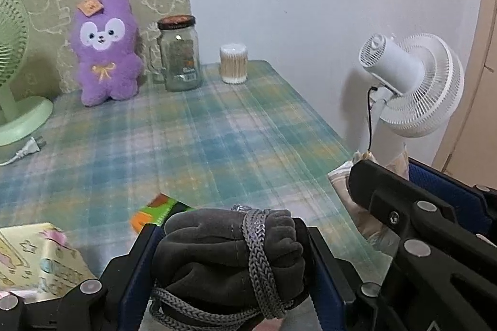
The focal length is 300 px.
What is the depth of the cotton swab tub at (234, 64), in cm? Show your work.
True span ≈ 8.2 cm
Opposite edges: (233, 43), (233, 84)
Span in pixels = 84 − 43 = 41 px
Distance = focal length × true span ÷ span in pixels = 300 × 8.2 ÷ 41 = 60.0 cm
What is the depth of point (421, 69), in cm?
58.8
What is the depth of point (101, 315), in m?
0.067
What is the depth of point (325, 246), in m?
0.097
